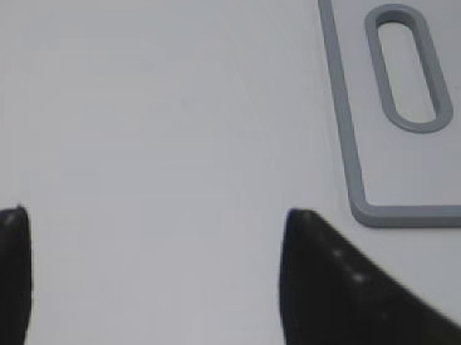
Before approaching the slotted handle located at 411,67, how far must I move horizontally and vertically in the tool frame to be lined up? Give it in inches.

Right 6.8 inches, then down 2.2 inches.

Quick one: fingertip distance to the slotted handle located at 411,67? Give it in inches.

Around 13.6 inches.

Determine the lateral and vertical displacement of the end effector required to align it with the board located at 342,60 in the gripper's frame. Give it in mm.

Right 131 millimetres, then down 56 millimetres.

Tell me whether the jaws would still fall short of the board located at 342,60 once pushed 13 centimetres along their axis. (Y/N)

Y.

